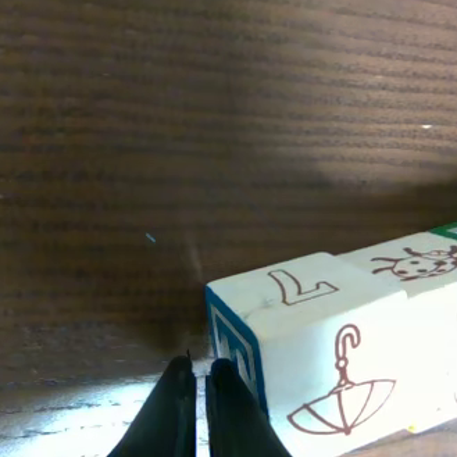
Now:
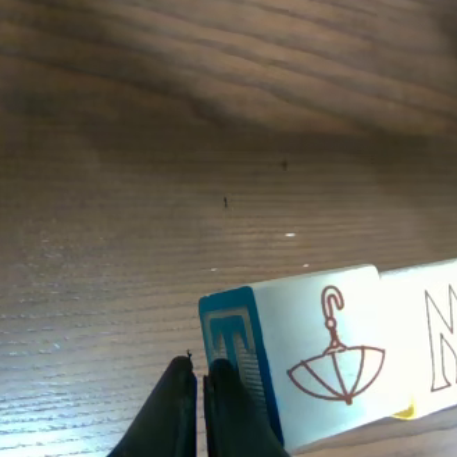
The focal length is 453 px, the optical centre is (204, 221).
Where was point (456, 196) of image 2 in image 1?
out of view
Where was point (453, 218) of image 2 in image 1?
out of view
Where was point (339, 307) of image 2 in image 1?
moved
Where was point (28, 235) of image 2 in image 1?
[104, 11]
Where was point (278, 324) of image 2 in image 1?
moved
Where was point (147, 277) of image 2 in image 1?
[316, 125]
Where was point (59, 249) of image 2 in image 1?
[162, 49]
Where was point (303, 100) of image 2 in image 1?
out of view
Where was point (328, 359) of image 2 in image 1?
moved
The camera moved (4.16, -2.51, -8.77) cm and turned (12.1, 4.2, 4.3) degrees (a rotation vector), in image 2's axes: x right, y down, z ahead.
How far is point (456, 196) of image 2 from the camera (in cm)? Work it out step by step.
In image 1: out of view, so can't triangulate
Depth ≈ 27.3 cm
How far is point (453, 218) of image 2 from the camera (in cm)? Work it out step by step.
In image 1: out of view, so can't triangulate
Depth ≈ 27.1 cm
